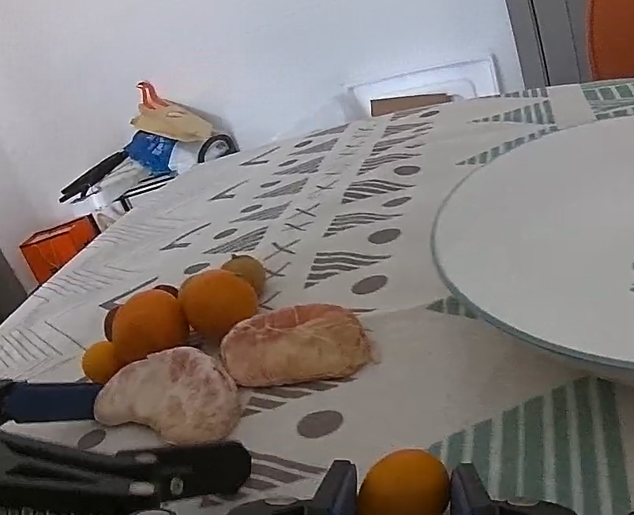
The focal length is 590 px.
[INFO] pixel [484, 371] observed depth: 20.8 cm
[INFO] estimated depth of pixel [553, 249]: 24.5 cm
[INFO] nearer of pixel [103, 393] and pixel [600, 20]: Pixel [103, 393]
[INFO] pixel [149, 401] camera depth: 25.3 cm
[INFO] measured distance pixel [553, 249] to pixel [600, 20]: 51.1 cm
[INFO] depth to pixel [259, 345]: 25.6 cm
